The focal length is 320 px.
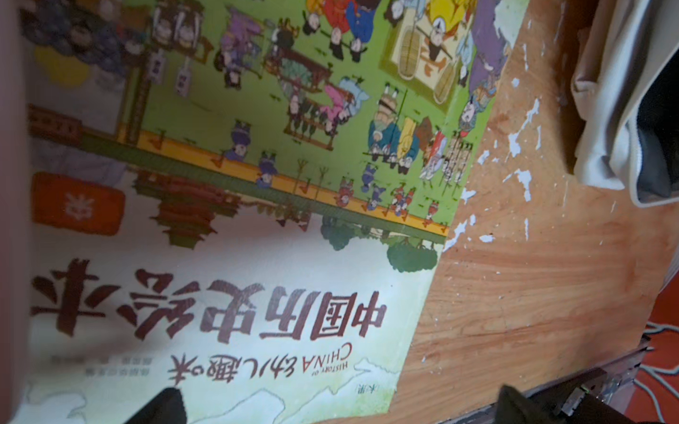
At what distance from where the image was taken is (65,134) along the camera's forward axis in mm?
91

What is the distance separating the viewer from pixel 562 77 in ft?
0.70

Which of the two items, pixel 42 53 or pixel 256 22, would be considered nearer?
pixel 42 53

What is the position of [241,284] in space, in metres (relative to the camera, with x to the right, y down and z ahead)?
(-0.039, 0.027, 0.127)

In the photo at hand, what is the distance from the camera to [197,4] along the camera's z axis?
99 millimetres

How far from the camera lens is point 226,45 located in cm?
10.6

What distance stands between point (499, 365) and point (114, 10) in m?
0.32

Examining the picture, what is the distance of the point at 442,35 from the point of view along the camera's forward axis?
5.83 inches

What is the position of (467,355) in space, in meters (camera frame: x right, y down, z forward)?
(0.096, 0.101, 0.237)

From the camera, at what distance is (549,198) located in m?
0.24

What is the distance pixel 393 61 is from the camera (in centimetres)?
13.7

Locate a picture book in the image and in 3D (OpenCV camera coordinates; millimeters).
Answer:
(268, 195), at (-28, -6, 124)

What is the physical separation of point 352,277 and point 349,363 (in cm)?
5.1

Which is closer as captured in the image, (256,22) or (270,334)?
(256,22)

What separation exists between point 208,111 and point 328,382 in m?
0.14

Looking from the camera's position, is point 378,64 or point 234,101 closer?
point 234,101

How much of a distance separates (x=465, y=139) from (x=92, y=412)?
0.649 ft

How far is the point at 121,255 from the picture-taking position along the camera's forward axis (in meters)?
0.10
